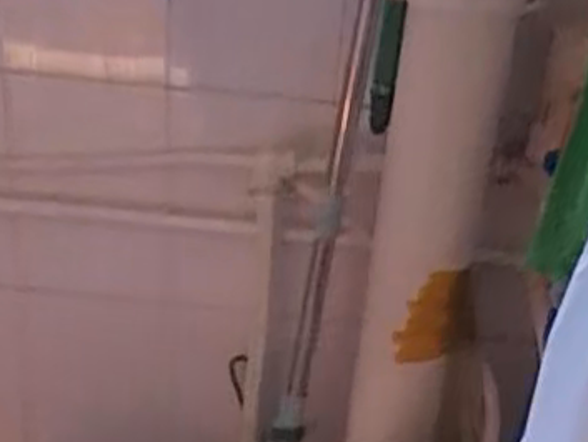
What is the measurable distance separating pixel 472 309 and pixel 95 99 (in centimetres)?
52.1

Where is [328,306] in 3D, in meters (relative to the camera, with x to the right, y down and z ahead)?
(0.046, 0.112, 1.449)

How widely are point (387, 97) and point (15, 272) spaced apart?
1.773ft

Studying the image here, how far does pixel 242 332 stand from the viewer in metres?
1.47

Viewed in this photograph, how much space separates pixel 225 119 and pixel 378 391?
367 millimetres

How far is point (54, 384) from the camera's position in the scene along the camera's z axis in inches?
60.20

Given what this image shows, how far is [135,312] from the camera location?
1.48 m

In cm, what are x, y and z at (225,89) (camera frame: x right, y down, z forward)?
(-7.9, -15.0, 129.4)

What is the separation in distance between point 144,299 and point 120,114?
9.96 inches

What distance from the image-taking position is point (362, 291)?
146.3 cm

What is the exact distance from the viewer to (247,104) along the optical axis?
1302mm

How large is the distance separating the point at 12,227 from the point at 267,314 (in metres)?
0.35

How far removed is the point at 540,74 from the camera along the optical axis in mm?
1216

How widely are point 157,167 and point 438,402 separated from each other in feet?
1.46

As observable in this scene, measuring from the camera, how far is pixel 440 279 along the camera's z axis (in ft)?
3.99

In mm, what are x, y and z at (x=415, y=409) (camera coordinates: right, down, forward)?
(146, 225, 1312)

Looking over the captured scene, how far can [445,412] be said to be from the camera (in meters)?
1.30

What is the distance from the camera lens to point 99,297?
1.46 m
